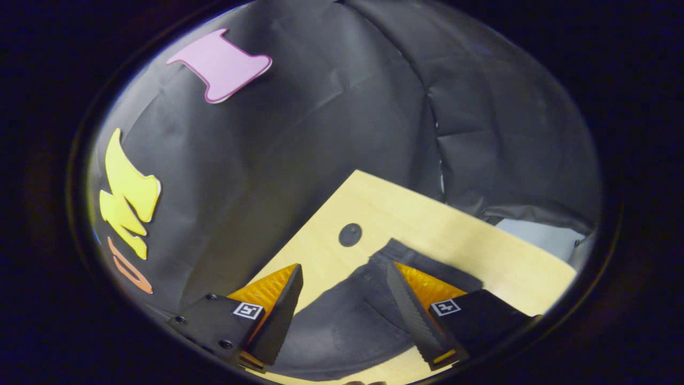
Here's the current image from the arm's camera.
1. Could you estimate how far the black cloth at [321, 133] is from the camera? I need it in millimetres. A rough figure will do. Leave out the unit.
431
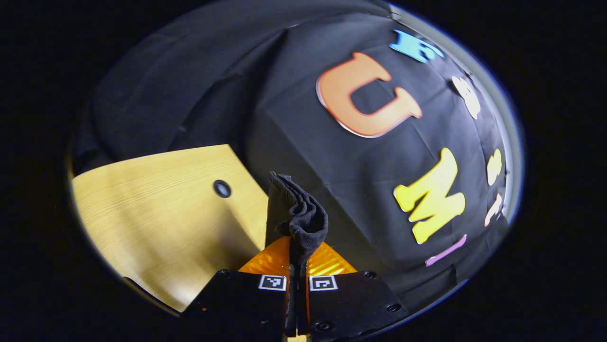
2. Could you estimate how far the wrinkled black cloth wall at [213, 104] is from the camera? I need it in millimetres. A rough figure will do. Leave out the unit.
446
